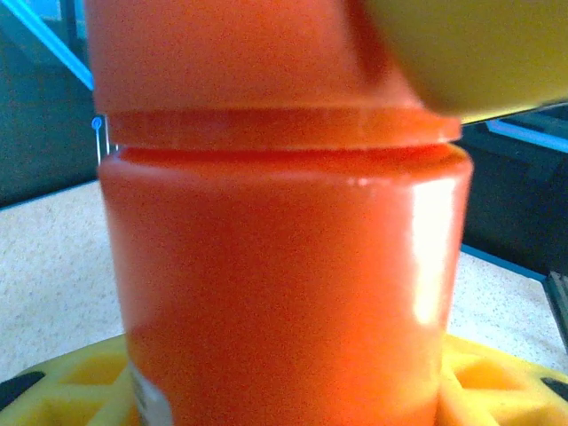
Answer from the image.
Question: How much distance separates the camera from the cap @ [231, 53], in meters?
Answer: That's 0.04 m.

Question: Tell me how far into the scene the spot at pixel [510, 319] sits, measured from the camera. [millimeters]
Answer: The depth is 459 mm.

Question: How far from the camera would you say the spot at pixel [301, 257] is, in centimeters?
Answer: Its depth is about 4 cm.

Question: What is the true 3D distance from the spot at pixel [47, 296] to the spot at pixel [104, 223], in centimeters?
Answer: About 15 cm apart.

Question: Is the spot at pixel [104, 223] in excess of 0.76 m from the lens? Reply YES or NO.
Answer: NO

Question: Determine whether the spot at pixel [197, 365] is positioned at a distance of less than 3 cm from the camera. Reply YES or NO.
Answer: NO

